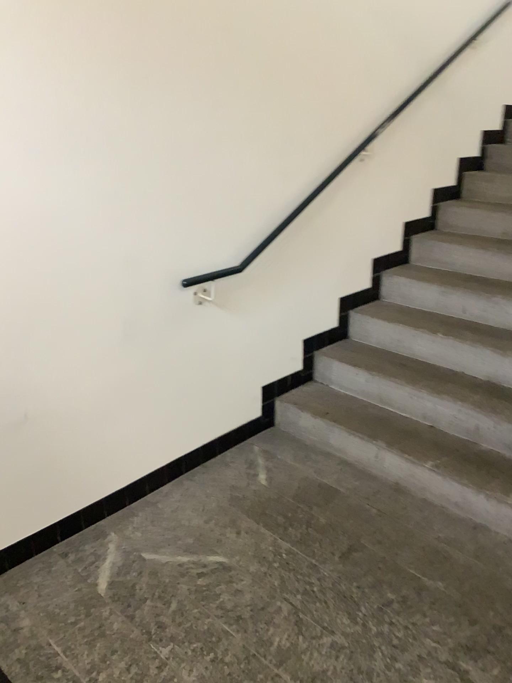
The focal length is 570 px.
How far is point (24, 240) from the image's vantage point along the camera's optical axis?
175 cm

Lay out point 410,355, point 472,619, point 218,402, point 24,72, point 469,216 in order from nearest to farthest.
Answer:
point 24,72 → point 472,619 → point 218,402 → point 410,355 → point 469,216

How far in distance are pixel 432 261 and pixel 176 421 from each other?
1.80m

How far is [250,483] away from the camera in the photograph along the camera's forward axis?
2.45m

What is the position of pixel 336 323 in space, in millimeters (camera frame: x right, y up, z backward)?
(447, 62, -3139)

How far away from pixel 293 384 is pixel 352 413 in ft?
1.19

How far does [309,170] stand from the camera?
8.69ft

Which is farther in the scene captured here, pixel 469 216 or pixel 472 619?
pixel 469 216

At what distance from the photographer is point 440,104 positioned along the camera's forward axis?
11.0 feet

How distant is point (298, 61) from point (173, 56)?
2.23 ft

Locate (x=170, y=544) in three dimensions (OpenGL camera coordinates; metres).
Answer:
(-0.31, -0.77, -2.09)

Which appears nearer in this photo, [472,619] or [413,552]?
[472,619]

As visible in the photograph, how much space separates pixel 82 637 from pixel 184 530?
1.76ft

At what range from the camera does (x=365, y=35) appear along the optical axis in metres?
2.69

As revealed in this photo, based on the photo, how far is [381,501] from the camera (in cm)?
232

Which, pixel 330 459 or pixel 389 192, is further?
pixel 389 192

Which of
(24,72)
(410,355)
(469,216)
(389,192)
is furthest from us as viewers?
(469,216)

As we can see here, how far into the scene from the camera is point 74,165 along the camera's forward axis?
5.94 feet

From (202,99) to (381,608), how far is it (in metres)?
1.87

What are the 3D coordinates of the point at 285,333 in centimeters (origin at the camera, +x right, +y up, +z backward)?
(15, 0, -282)

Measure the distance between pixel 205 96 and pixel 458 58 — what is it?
2034mm

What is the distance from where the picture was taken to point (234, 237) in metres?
2.41

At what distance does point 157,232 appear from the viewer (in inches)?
83.1
